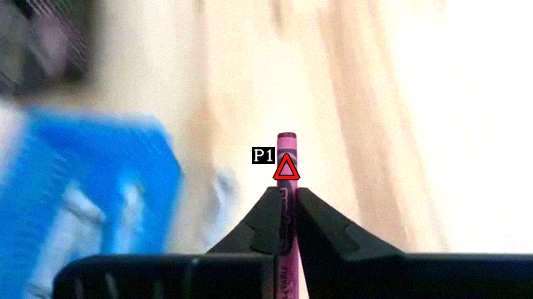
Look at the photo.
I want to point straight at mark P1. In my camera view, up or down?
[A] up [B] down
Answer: A
